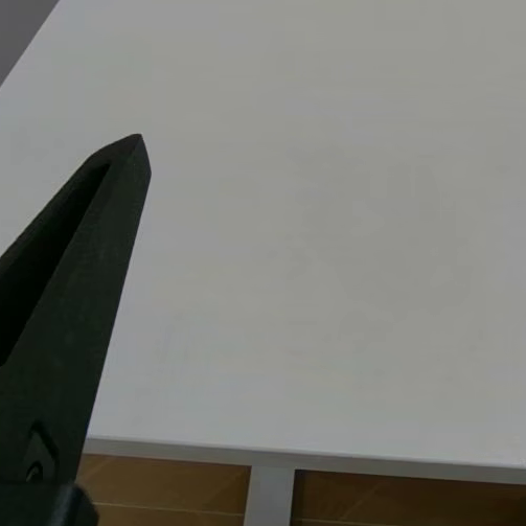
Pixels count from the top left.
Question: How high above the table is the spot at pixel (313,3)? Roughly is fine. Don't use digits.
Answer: zero inches

